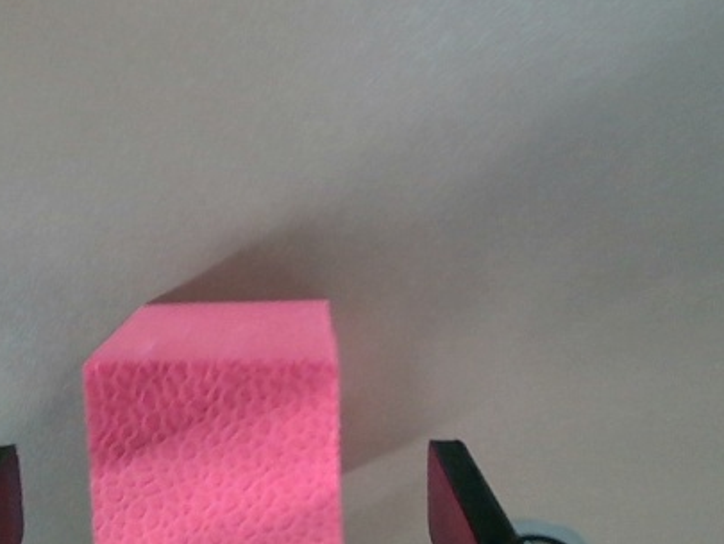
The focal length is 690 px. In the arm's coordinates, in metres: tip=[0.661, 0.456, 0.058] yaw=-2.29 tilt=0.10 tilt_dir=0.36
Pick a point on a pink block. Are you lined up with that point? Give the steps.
Pink block: pixel (213, 398)
Going straight down, the gripper lands at: (225, 455)
Gap right in the image: about -0.003 m
Gap up in the image: about 0.015 m
Image right, in the arm's axes = (cos(yaw), sin(yaw)) = (cos(-2.29), sin(-2.29)) = (-0.659, -0.752)
Image up, in the arm's axes = (-sin(yaw), cos(yaw)) = (0.752, -0.659)
Move = gap right * image right + gap up * image up = -0.003 * (-0.659, -0.752) + 0.015 * (0.752, -0.659) = (0.013, -0.008) m
New position = tip + move = (0.661, 0.456) + (0.013, -0.008) = (0.674, 0.448) m
Distance to move = sqrt(0.013^2 + (-0.008)^2) = 0.015 m
Lined up (within 0.02 m)? 0.015 < 0.02, so yes
